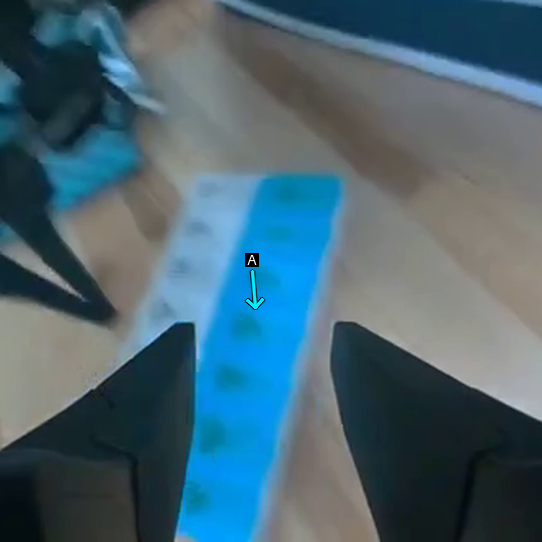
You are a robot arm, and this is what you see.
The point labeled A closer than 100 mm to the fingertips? No.
